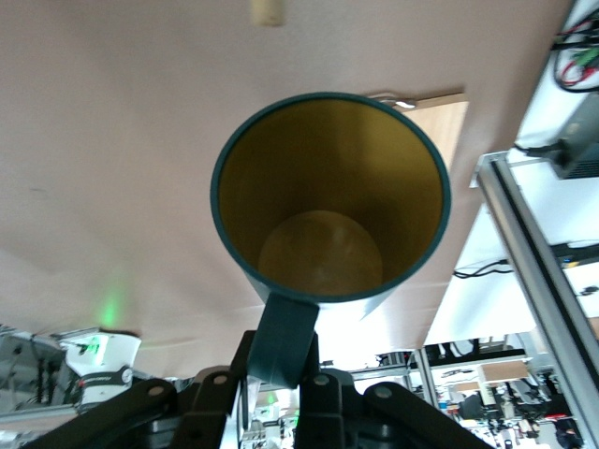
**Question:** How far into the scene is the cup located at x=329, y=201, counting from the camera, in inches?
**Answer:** around 8 inches

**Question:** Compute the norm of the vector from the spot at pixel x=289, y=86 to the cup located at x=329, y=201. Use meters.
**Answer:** around 0.26 meters

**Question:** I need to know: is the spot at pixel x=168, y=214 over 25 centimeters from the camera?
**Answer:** yes

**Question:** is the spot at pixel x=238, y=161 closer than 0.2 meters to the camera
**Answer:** yes

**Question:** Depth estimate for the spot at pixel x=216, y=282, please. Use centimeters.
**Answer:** around 84 centimeters

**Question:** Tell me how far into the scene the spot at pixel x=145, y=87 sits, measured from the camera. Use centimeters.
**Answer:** around 40 centimeters

